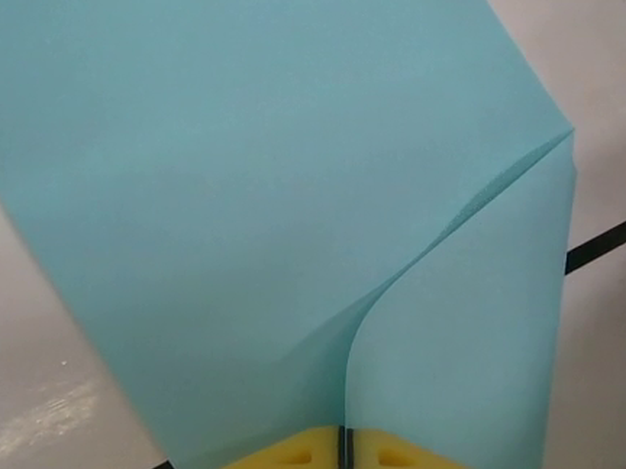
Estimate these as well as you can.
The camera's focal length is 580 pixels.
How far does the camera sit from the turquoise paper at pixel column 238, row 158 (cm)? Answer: approx. 9.9 cm
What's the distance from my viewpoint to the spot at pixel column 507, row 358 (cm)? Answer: approx. 10.4 cm
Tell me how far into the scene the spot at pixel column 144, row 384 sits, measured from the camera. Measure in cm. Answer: approx. 9.0 cm
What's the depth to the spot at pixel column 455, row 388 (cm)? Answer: approx. 10.1 cm
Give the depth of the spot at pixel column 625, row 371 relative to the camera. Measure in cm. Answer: approx. 11.1 cm
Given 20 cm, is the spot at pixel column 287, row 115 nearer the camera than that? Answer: yes
